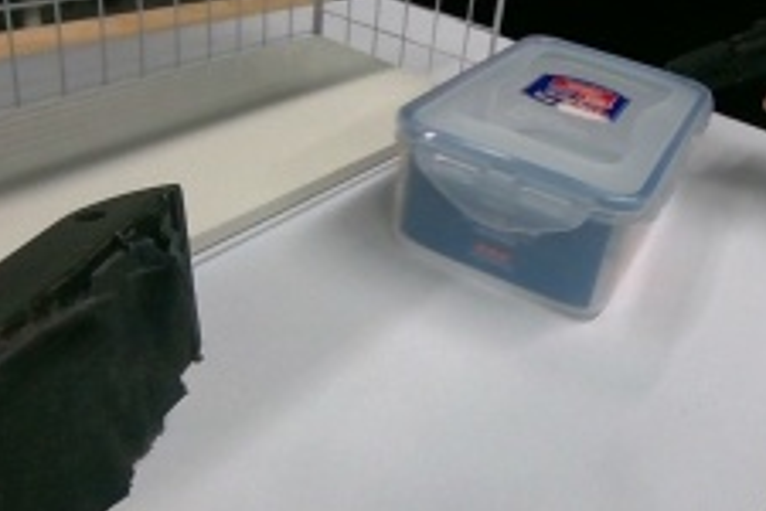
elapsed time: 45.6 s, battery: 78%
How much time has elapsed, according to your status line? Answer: The elapsed time is 45.6 s.
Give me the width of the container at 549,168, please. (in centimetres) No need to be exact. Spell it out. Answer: Thirteen centimetres.
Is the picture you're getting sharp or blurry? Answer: It's rather soft and blurry, so the fine print on the label can't be read clearly.
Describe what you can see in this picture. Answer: A clear plastic box with a blue-edged lid and a red and blue label sits on a white surface, next to a wire basket or rack, with a dark gripper finger at the left.
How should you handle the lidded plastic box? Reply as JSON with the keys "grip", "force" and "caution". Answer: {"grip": "hold it by two opposite side walls, below the lid", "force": "gentle but firm", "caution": "keep it level and avoid pulling on the lid's clip"}
